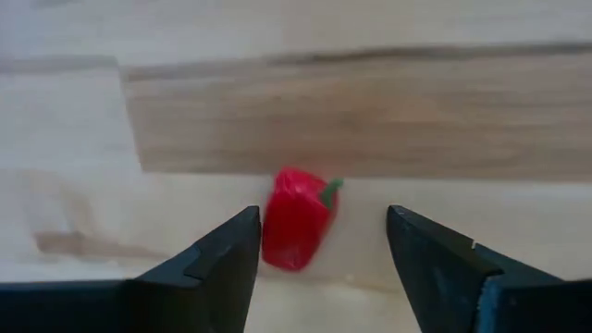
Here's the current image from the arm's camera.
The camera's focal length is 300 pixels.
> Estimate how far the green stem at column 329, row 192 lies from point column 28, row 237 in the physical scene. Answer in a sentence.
The distance from point column 28, row 237 to the green stem at column 329, row 192 is 152 mm.
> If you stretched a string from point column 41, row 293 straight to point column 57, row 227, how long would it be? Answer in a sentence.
From point column 41, row 293 to point column 57, row 227 it is 138 mm.
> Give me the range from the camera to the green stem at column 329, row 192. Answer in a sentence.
Relative to the camera, the green stem at column 329, row 192 sits at a depth of 108 mm.
